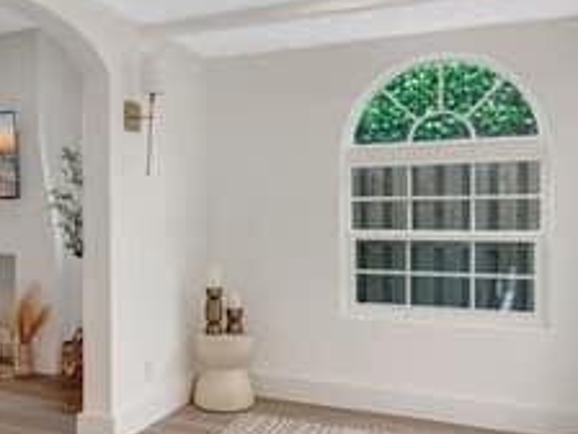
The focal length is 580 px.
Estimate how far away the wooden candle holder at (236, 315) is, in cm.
401.6
